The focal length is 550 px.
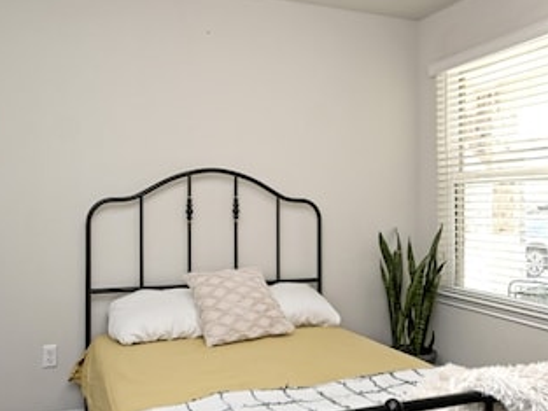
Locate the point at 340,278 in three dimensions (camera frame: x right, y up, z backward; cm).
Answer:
(43, -48, -365)

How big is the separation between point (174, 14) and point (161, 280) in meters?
1.55

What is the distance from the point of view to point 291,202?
3.50 m

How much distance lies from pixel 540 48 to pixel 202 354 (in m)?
2.35

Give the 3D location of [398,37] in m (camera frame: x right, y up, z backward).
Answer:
(0.86, 1.17, -3.84)

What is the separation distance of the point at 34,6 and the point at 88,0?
0.29 metres

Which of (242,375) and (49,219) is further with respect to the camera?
(49,219)

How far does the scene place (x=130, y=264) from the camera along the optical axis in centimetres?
308

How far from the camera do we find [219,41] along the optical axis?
3.31 meters

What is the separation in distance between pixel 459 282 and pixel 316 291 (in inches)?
37.0

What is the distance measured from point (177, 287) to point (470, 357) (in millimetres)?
1826

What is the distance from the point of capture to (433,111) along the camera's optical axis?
147 inches

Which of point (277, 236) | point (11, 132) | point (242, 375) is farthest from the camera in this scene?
point (277, 236)

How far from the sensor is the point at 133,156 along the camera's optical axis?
3.10 meters

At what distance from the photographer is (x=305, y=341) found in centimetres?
269

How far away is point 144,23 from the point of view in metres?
3.13

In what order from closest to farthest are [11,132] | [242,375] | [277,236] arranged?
[242,375] → [11,132] → [277,236]

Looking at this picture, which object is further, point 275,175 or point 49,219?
point 275,175

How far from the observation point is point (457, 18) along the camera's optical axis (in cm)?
352

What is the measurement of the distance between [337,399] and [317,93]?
2.22 m

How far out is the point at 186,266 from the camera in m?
3.21

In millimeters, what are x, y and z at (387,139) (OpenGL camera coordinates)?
(777, 458, -3803)

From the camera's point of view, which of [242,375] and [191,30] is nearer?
[242,375]
